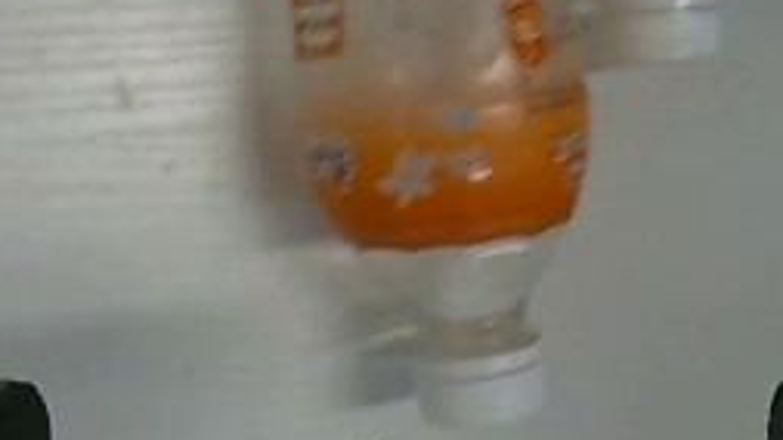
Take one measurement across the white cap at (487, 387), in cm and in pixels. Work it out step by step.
Physical size ≈ 2.9 cm
Edges: (419, 394), (545, 383)
Apparent size = √((545 - 419)² + (394 - 383)²) = 126 px
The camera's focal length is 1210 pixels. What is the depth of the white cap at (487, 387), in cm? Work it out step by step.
Distance from the camera = focal length · physical size / apparent size = 1210 · 2.9 / 126 = 27.8 cm
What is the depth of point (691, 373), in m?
0.346
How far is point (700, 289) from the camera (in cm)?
34.5
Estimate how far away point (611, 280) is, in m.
0.332
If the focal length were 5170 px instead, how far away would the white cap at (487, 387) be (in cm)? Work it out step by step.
Distance from the camera = focal length · physical size / apparent size = 5170 · 2.9 / 126 = 119.0 cm
